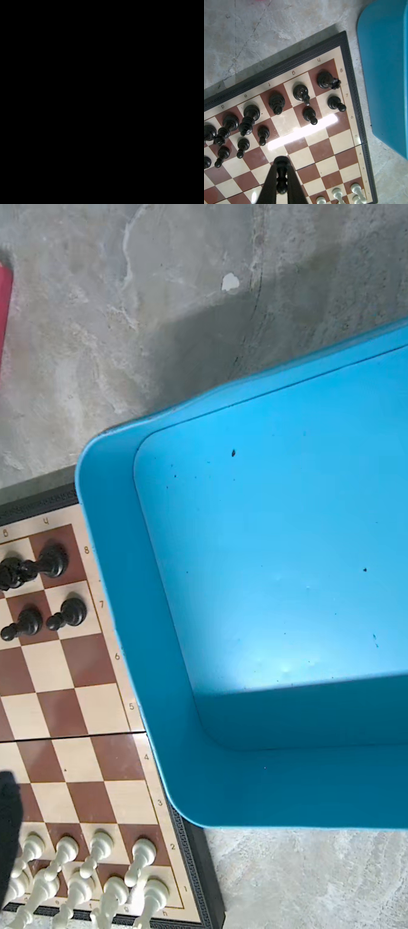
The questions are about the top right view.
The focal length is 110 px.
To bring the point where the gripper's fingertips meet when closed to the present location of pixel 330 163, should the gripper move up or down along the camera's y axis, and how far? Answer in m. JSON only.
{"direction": "down", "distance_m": 0.036}

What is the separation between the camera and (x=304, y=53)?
0.131m

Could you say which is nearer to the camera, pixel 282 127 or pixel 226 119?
pixel 226 119

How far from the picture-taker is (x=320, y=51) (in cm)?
13.5

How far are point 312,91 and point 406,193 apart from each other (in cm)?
30.9

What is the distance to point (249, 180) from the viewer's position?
0.529ft

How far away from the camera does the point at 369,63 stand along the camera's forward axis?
15.6 cm

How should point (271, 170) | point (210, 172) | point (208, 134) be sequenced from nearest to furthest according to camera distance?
point (271, 170), point (208, 134), point (210, 172)

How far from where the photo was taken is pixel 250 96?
126 mm

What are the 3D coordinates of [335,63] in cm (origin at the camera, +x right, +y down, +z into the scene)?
(3.2, -4.1, 14.3)

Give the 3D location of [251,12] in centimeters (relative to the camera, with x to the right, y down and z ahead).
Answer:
(-6.0, -9.2, 11.7)

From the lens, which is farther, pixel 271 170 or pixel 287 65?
pixel 287 65

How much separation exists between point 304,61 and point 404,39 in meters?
0.081

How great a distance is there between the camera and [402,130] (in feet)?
0.493

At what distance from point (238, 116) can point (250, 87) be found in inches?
1.55

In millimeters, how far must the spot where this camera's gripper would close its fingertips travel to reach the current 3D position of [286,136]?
65

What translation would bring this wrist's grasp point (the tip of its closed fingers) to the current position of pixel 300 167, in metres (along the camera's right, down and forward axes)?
(0.012, 0.041, 0.087)

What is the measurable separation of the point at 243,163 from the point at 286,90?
0.383 feet

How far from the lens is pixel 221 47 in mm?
116

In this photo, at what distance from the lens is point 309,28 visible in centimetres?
13.9

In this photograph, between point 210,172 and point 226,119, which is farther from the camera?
point 210,172

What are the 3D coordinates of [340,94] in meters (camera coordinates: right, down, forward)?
(0.041, -0.008, 0.157)

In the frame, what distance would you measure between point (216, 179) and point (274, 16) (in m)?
0.222

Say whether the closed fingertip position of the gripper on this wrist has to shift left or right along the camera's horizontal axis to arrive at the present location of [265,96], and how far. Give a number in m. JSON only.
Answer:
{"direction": "left", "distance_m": 0.027}

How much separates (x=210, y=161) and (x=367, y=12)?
0.254m

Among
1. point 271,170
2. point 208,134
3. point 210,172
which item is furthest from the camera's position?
point 210,172

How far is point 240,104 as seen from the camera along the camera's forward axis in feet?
0.413
